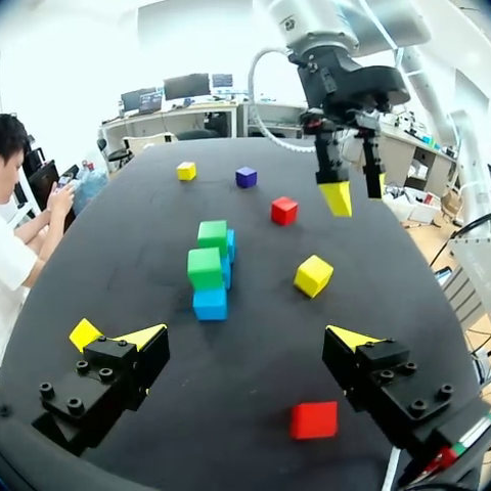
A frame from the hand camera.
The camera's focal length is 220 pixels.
Q: Viewed upside down, would the purple cube @ (246, 176) look lower in the photo than the yellow cube @ (315, 271)?
A: yes
Q: With one ping from a sonar on the camera, would it pick up the echo off the yellow cube @ (315, 271) before the one off the purple cube @ (246, 176)?
A: yes
Q: Turned a quarter turn counterclockwise, would the green cube @ (205, 263) sit above the yellow cube @ (315, 271) in the picture?
A: no
Q: Which sideways nudge to the yellow cube @ (315, 271) is the risky one with the green cube @ (205, 263) nearby, right or left from the camera's view?
A: left
